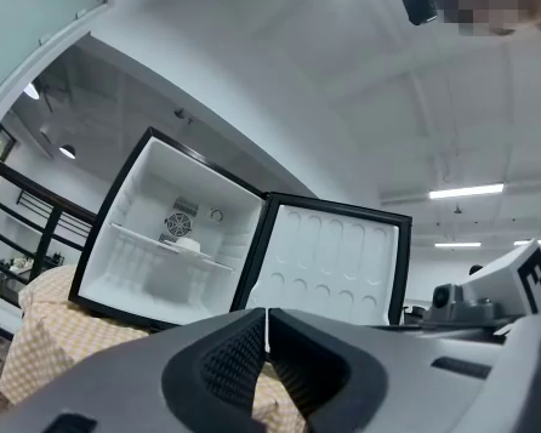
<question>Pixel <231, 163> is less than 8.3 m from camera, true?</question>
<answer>Yes</answer>
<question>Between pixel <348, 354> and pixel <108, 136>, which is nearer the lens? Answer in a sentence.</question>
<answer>It looks like pixel <348, 354> is nearer.</answer>
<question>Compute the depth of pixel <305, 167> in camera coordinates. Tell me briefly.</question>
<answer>2.27 m or so.</answer>
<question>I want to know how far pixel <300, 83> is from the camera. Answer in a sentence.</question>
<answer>It's 2.29 m away.</answer>
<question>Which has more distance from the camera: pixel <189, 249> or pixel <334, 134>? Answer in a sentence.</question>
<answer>I'd go with pixel <334, 134>.</answer>
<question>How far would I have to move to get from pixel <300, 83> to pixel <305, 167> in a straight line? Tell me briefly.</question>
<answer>About 1.29 m, straight-line.</answer>
